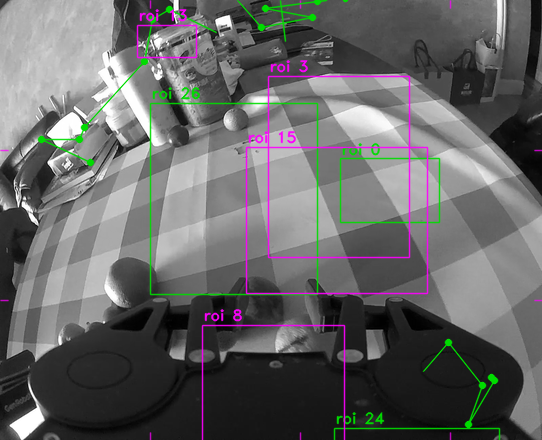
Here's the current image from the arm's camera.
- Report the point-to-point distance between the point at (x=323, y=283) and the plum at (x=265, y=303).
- 2.1in
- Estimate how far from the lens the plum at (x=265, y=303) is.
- 6.7in
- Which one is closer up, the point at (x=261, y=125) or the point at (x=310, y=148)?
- the point at (x=310, y=148)
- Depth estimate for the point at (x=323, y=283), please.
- 7.8in
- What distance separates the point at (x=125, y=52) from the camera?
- 10.6in
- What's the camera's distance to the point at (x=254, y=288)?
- 6.8in
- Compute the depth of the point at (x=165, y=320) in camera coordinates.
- 3.0in
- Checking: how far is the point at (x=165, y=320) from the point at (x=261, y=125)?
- 13.2in
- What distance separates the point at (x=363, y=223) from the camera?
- 8.7in
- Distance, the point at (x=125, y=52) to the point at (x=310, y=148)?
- 12.7in
